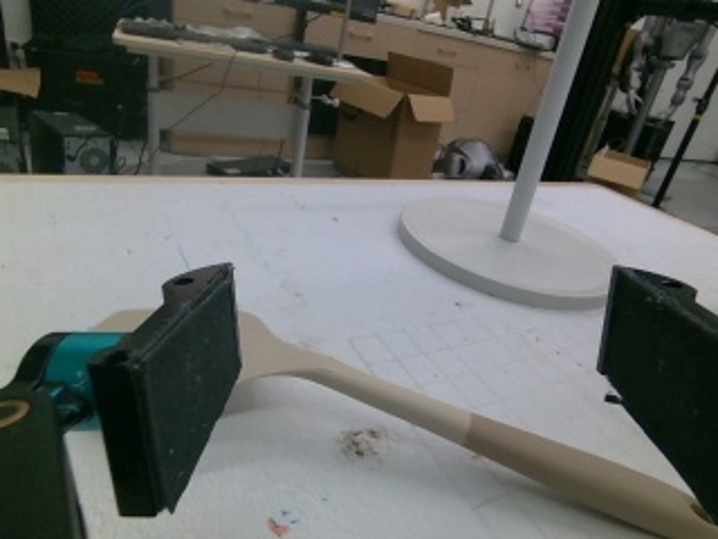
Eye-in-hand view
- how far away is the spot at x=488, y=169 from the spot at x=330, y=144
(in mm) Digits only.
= 903
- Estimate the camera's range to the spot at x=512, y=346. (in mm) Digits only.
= 314
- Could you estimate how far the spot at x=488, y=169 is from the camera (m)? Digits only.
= 2.664
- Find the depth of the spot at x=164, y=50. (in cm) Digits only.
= 139.4
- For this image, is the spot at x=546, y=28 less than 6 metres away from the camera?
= Yes.
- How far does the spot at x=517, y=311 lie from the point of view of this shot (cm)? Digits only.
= 35.8
